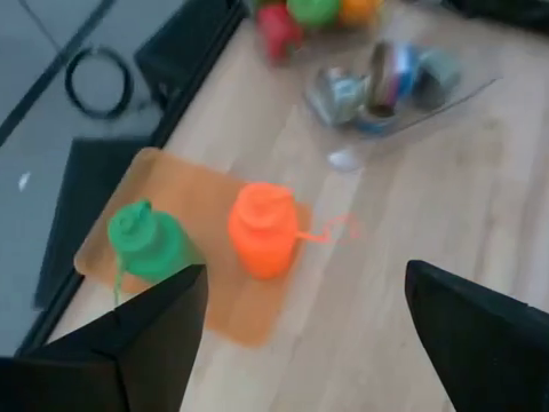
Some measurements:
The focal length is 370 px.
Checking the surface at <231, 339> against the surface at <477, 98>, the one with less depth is the surface at <231, 339>.
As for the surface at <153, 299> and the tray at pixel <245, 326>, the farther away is the tray at pixel <245, 326>.
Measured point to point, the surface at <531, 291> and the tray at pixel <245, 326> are 38 cm apart.
